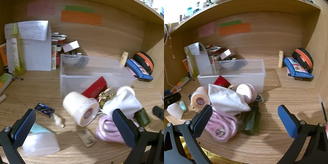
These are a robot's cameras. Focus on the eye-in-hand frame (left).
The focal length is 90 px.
Depth ordering question: the small shell at pixel 58,119 in front of point 55,105 relative to the camera?
Yes
Point 117,119 and point 92,96: which one is nearer to the camera?
Point 117,119
In terms of distance to the camera, which is greater: point 81,9 or point 95,88?
Point 81,9
Tell me the distance from the camera to point 114,62.
409 millimetres
Tell me the distance from the viewpoint to point 125,12.
365 millimetres
Report the point-to-point distance between point 92,96 and the small shell at pixel 58,119.
116 millimetres
